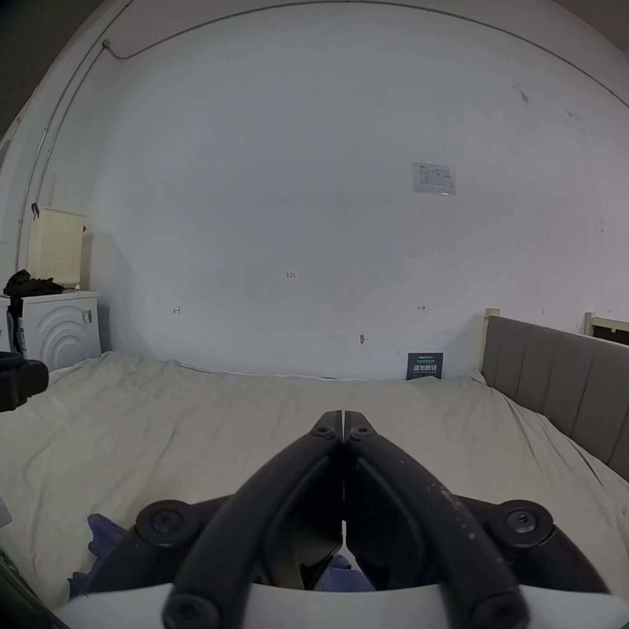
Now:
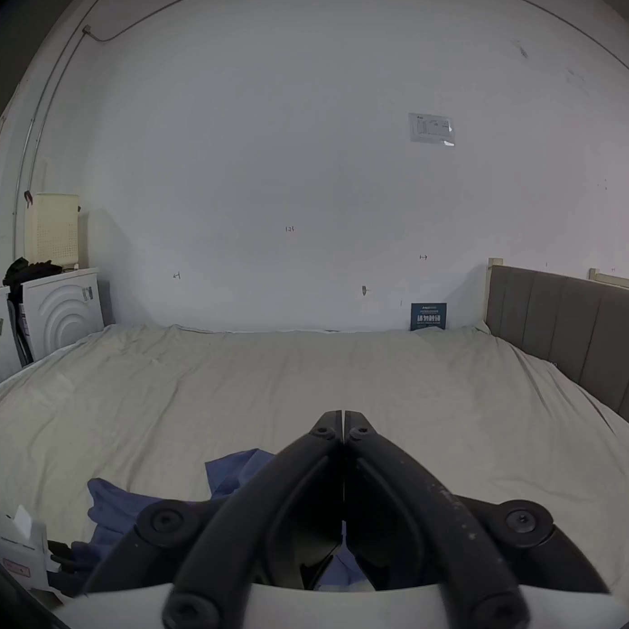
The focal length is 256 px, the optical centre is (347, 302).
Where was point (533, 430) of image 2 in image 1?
[522, 483]
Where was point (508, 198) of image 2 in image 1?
[506, 247]
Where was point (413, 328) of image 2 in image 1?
[409, 377]
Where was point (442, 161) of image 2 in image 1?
[443, 211]
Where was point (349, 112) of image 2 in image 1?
[354, 160]
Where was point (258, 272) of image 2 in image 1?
[257, 315]
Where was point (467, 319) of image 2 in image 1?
[463, 368]
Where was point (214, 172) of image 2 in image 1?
[219, 211]
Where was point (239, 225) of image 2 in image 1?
[241, 267]
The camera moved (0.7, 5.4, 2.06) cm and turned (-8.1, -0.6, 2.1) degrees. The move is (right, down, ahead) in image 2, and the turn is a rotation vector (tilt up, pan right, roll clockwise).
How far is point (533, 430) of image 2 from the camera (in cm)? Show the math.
Same point in image 1: (522, 483)
Lens distortion: too large to triangulate
Estimated depth ≈ 39.8 cm
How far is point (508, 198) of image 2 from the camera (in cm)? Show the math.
Same point in image 1: (506, 247)
Lens distortion: too large to triangulate
Estimated depth ≈ 107.8 cm
